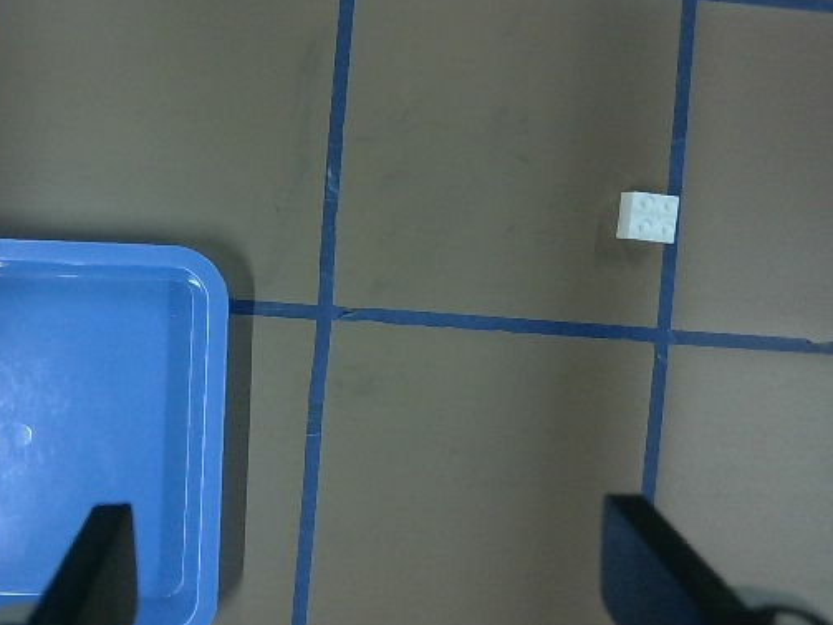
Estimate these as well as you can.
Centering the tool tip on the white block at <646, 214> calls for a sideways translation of 21.8 centimeters to the right.
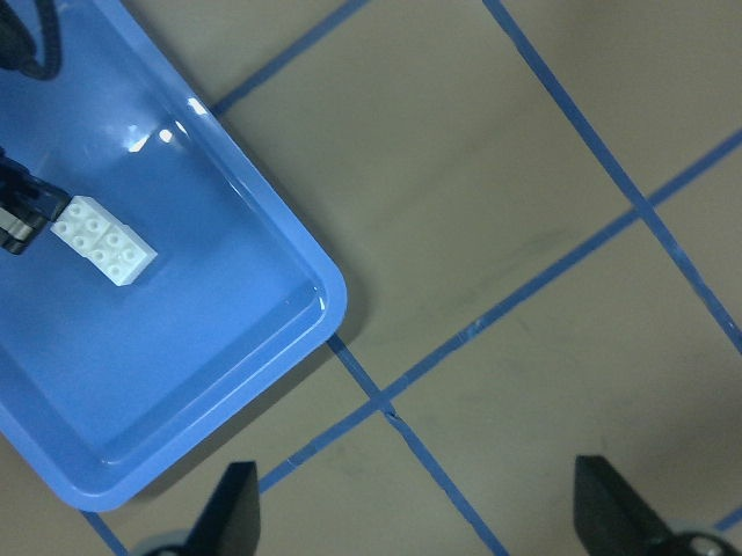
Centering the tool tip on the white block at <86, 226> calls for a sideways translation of 21.4 centimeters to the left.
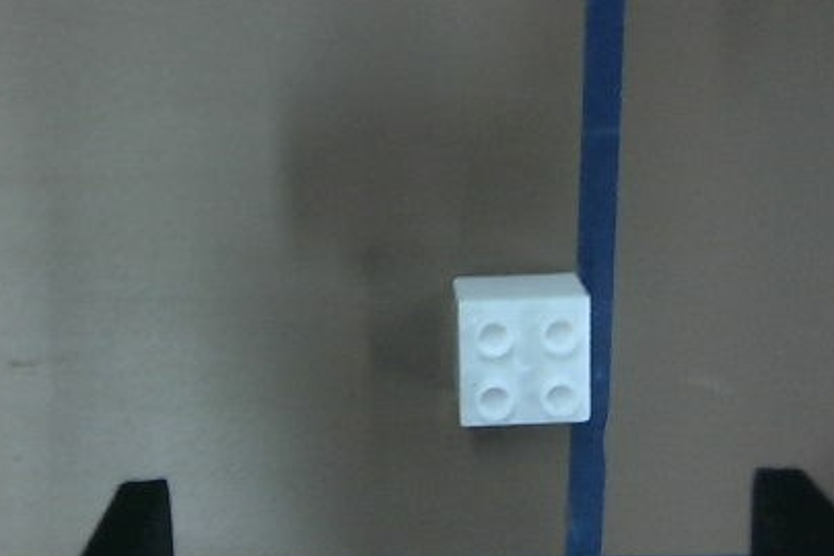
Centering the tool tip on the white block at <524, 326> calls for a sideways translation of 2.1 centimeters to the right.
